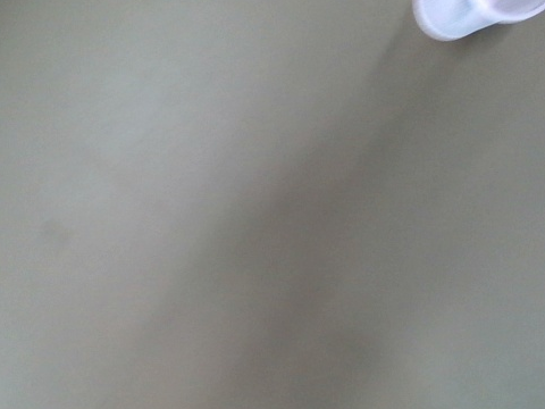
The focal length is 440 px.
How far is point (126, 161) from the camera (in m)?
0.473
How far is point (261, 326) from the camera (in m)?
0.532
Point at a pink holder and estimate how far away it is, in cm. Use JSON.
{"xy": [480, 10], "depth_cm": 38.7}
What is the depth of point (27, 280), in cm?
50.3
